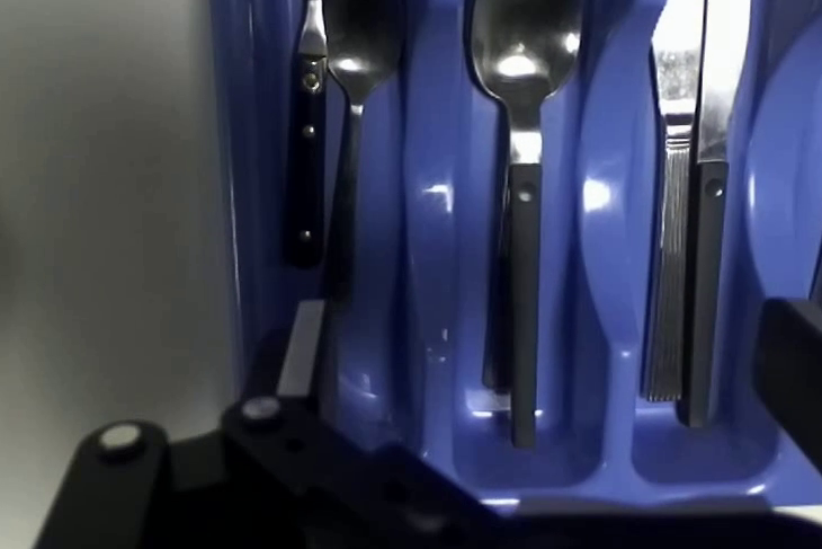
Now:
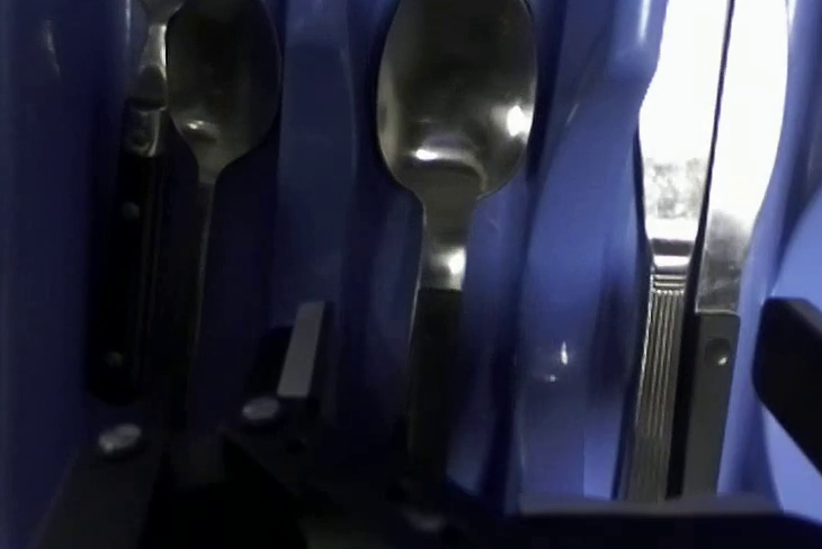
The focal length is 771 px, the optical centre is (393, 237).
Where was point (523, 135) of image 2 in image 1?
[574, 51]
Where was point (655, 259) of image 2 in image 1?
[668, 129]
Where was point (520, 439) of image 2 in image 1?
[586, 261]
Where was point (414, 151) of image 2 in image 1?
[500, 70]
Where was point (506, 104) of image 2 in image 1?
[562, 31]
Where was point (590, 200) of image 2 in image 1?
[622, 91]
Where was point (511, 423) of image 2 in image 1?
[578, 252]
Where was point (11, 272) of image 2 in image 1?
[254, 177]
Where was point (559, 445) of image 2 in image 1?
[612, 263]
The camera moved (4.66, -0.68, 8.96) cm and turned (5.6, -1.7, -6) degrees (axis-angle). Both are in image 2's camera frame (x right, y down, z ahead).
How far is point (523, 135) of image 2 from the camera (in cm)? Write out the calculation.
In image 1: (574, 51)
Lens distortion: small
With the camera's turn undone = (574, 51) rotated by (-5.6, 1.7, 6) degrees = (609, 149)
Parallax in x = 609 - 523 = 86 px
Pixels from centre = 609 - 393 = 216 px
Depth = (focal length × move right - pixels from centre × move ahead) / parallax = (771 × 4.66 - 216 × 8.96) / 86 = (3592.86 - 1935.36) / 86 = 1657.5 / 86 = 19.3 cm
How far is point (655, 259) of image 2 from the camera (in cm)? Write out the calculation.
In image 1: (668, 129)
Lens distortion: small
With the camera's turn undone = (668, 129) rotated by (-5.6, 1.7, 6) degrees = (698, 235)
Parallax in x = 698 - 655 = 43 px
Pixels from centre = 698 - 393 = 305 px
Depth = (focal length × move right - pixels from centre × move ahead) / parallax = (771 × 4.66 - 305 × 8.96) / 43 = (3592.86 - 2732.8) / 43 = 860.06 / 43 = 20.0 cm
